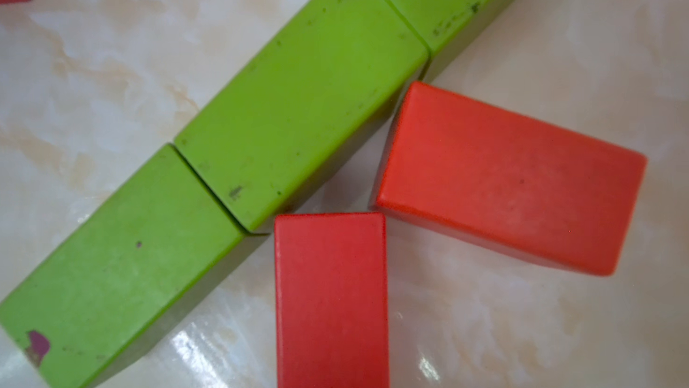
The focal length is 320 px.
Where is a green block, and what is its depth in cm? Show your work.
Position in the image: (311, 97)
Opposite edges: (215, 194), (395, 11)
Size in the image = √((395 - 215)² + (194 - 11)²) = 257 px
Real size ≈ 6.1 cm
Distance from the camera = focal length · real size / size in the image = 320 · 6.1 / 257 = 7.6 cm
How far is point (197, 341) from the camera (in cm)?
11.2
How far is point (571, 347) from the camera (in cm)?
11.1
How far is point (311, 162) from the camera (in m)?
0.078
